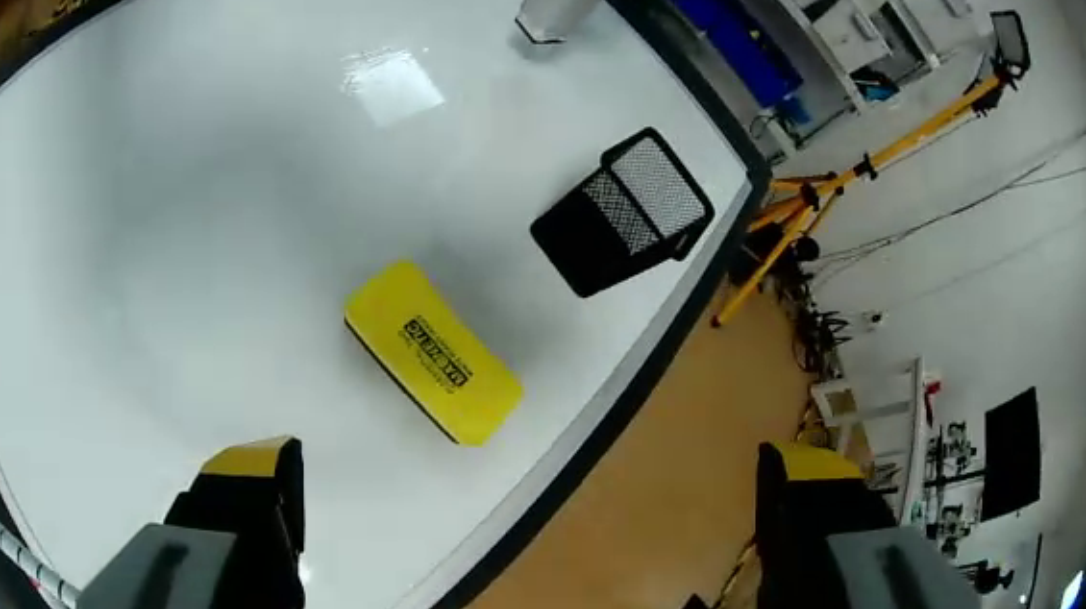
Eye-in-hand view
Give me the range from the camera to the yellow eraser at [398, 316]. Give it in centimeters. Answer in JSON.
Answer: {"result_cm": 21}
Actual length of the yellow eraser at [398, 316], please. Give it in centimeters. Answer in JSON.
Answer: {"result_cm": 11}
